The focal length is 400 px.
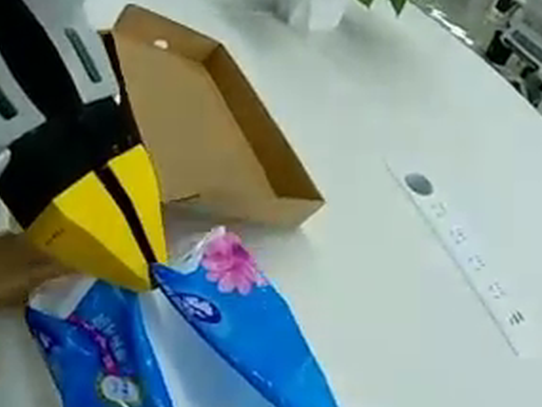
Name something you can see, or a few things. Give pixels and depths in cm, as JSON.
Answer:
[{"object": "tissue pack", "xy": [194, 362], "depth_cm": 13.2}, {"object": "open cardboard shoe box", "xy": [194, 126], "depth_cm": 40.4}, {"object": "white power strip", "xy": [463, 253], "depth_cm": 43.7}]

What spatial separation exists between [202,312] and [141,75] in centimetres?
33.8

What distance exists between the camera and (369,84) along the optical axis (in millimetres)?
650

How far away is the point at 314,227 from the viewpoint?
41.5cm

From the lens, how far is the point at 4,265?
9.67 inches

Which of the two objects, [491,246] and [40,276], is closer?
[40,276]

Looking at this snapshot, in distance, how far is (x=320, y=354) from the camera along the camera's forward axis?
1.056 ft

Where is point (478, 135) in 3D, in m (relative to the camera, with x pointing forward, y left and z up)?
(0.635, -0.361, 0.126)

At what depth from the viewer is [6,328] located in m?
0.274

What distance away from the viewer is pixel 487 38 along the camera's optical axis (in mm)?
3585

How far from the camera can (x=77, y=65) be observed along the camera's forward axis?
5.22 inches

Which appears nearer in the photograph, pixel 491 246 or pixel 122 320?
pixel 122 320

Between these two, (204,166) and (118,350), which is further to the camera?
(204,166)

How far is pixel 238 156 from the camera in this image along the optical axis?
0.427m

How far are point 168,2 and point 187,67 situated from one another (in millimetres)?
335

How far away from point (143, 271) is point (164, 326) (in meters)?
0.023

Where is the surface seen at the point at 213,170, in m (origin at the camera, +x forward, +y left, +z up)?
(0.367, 0.052, 0.031)

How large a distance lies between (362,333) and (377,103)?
39.8 centimetres
